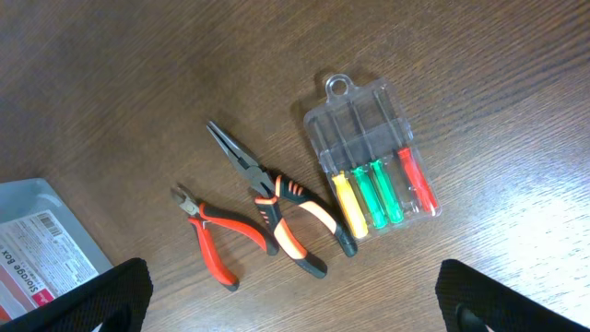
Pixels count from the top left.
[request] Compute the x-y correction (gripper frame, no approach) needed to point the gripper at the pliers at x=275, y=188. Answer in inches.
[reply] Move the gripper 0.6 inches left and 2.1 inches down.
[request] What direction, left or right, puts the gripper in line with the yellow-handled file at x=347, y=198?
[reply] Looks like right.
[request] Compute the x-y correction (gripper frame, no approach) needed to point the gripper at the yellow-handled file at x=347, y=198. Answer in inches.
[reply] You'd move 1.7 inches right and 2.1 inches down.
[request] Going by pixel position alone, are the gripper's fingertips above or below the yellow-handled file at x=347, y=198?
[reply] The gripper's fingertips appear below the yellow-handled file at x=347, y=198 in the shot.
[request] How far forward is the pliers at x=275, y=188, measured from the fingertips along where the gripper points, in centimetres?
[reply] Close to 15.0 centimetres.
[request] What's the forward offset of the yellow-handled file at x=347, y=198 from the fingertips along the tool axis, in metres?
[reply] 0.135 metres along the approach axis.
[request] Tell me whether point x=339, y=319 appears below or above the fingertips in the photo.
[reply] In the photo, point x=339, y=319 is below the fingertips.
